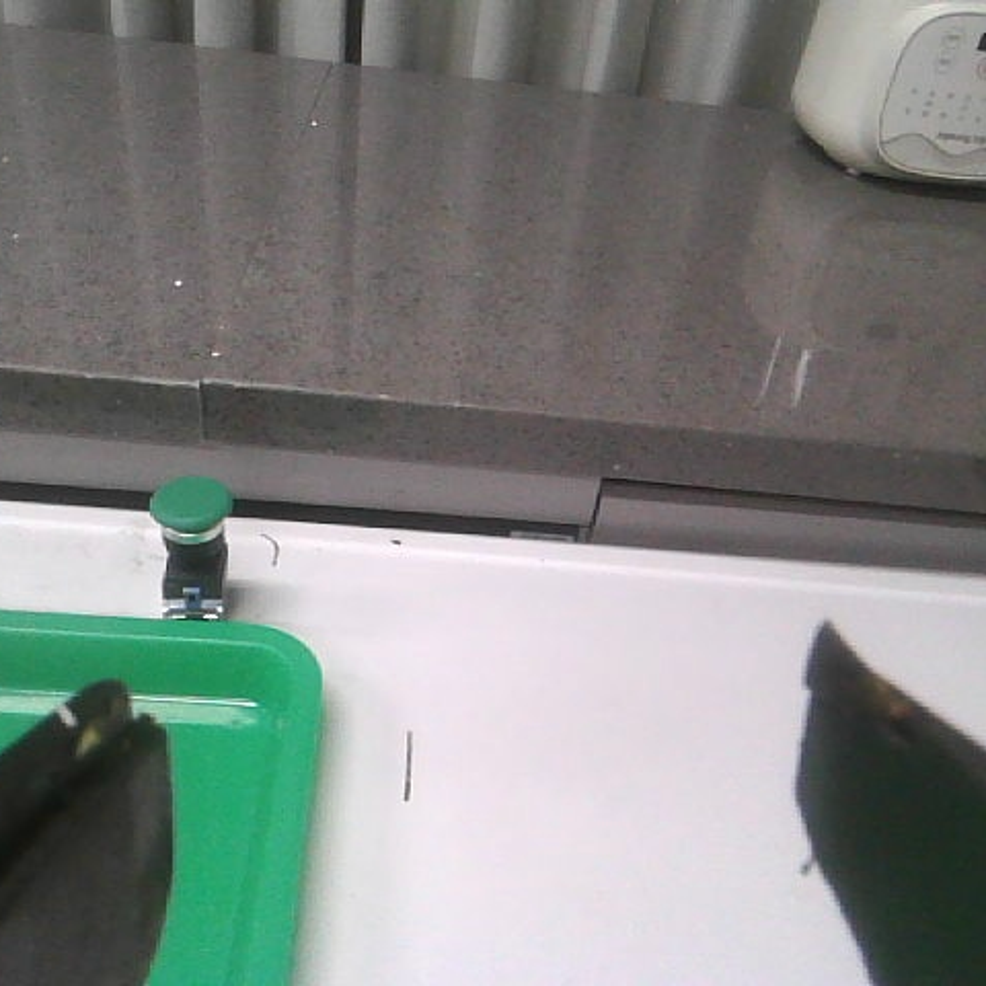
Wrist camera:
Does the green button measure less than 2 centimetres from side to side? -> nope
